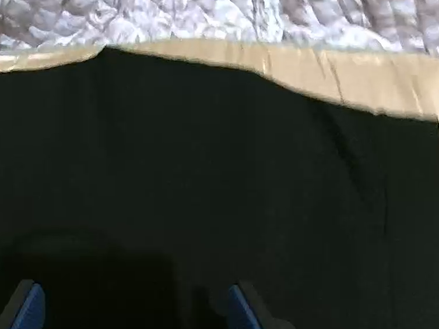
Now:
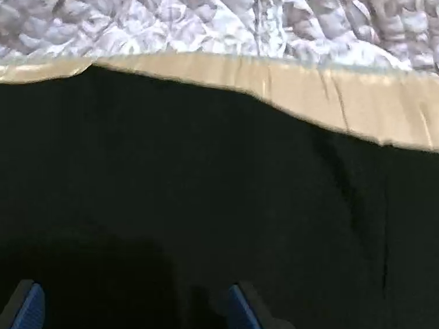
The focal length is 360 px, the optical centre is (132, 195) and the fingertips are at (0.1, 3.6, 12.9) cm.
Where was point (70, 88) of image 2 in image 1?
[82, 73]
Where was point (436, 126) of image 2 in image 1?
[426, 98]
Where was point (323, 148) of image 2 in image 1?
[321, 119]
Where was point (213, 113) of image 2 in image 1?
[217, 90]
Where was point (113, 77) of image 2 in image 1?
[125, 58]
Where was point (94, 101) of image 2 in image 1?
[105, 84]
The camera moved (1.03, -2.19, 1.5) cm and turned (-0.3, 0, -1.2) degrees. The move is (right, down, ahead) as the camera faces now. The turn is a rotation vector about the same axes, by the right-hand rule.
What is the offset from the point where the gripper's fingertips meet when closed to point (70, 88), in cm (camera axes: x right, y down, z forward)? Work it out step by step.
Match in image 1: (82, 73)
Lens distortion: too large to triangulate
Depth by eye ≈ 26.4 cm
Right of the camera ≈ -4.8 cm
Down from the camera ≈ -8.2 cm
From the fingertips = (right, down, depth) - fingertips = (-4.8, -8.2, 26.4) - (0.1, 3.6, 12.9) = (-4.9, -11.8, 13.5) cm
Between the fingers? no
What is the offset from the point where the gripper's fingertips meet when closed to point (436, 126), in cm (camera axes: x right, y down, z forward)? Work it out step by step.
Match in image 1: (426, 98)
Lens distortion: too large to triangulate
Depth by eye ≈ 19.4 cm
Right of the camera ≈ 22.8 cm
Down from the camera ≈ -5.2 cm
From the fingertips = (right, down, depth) - fingertips = (22.8, -5.2, 19.4) - (0.1, 3.6, 12.9) = (22.7, -8.8, 6.5) cm
Between the fingers? no
